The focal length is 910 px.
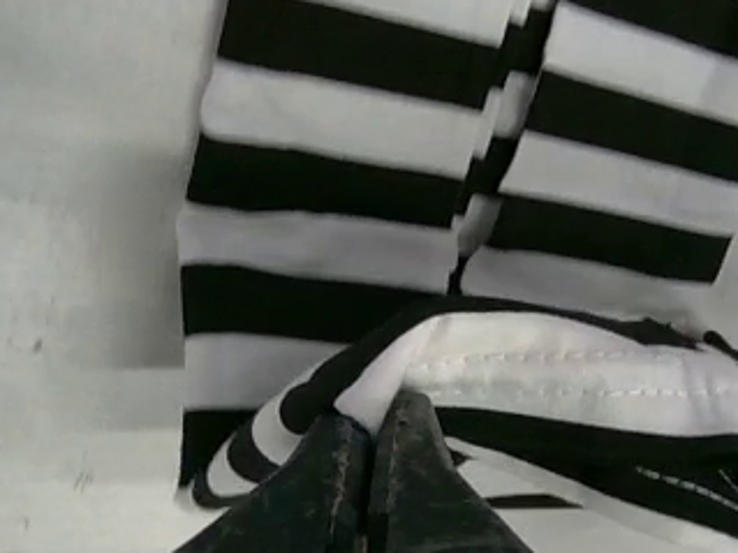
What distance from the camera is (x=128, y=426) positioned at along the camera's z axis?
260mm

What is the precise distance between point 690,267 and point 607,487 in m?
0.18

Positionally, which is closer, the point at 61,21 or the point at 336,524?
the point at 336,524

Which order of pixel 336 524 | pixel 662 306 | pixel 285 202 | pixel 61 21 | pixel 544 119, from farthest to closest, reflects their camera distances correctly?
pixel 662 306
pixel 544 119
pixel 285 202
pixel 61 21
pixel 336 524

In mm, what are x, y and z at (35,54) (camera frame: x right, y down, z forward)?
(-77, -51, 215)

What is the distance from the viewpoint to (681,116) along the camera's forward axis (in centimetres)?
29.7

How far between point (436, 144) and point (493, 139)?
0.02 m

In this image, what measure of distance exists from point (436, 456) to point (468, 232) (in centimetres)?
17.7

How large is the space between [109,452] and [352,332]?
0.08 metres

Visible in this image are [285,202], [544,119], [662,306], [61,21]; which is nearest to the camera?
[61,21]

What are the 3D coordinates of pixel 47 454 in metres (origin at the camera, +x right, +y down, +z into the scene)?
(-0.089, 0.049, 0.253)

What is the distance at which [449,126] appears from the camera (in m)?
0.26

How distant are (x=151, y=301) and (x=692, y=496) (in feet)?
0.49

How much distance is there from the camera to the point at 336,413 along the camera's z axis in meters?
0.13

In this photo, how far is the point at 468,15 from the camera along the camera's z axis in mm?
254

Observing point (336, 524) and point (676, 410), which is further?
point (676, 410)

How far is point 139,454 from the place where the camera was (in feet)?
0.87

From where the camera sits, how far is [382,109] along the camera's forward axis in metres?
0.25

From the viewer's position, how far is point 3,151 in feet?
0.72

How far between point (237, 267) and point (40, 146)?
5.9 cm

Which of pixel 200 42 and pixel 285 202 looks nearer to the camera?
pixel 200 42

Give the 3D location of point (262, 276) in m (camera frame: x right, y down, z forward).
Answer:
(-0.029, 0.000, 0.256)

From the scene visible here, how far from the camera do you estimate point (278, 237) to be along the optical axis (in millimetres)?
254
